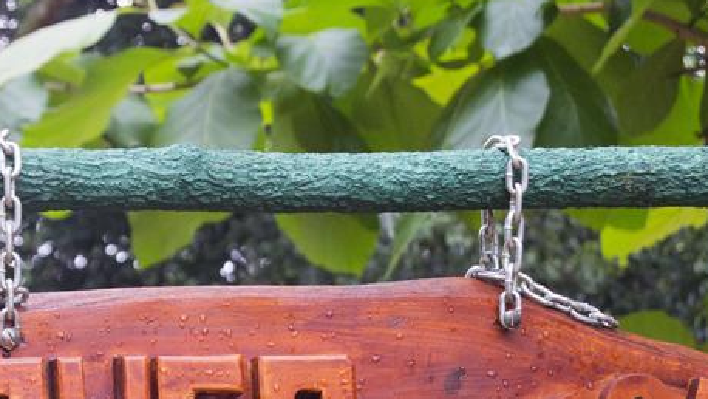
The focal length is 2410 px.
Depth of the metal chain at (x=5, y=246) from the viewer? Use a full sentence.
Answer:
Measured from the camera, the metal chain at (x=5, y=246) is 1.93 meters away.
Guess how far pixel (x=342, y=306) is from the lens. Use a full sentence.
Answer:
The photo places pixel (x=342, y=306) at a depth of 2.01 meters.
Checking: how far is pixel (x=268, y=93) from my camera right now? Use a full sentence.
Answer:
In this image, the depth of pixel (x=268, y=93) is roughly 2.80 meters.
